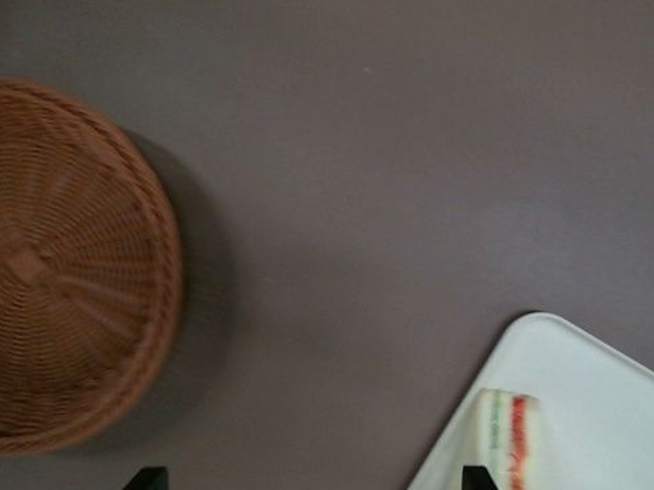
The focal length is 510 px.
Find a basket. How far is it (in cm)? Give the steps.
Position in the image: (71, 244)
Opposite edges: (72, 100), (72, 443)
Apparent size = 443 - 100 = 343 px
Actual size: about 26.2 cm
Depth = focal length * actual size / apparent size = 510 * 26.2 / 343 = 39.0 cm
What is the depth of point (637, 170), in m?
0.424
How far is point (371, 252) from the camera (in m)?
0.436
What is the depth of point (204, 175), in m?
0.435
